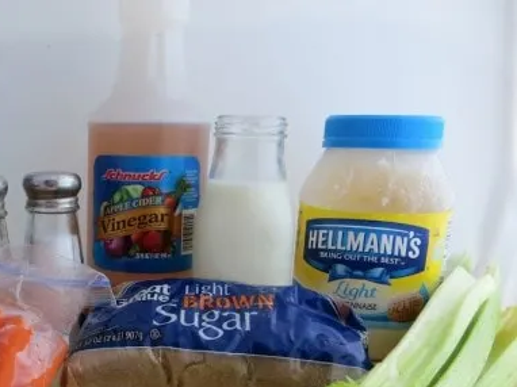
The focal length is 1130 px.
is the hellmann's mayonnaise jar near (376, 221) over 130 millimetres wide
=> no
is the glass jar of milk near (246, 206) over 100 millimetres wide
=> no
Check the length of the hellmann's mayonnaise jar near (376, 221).
=> around 163 millimetres
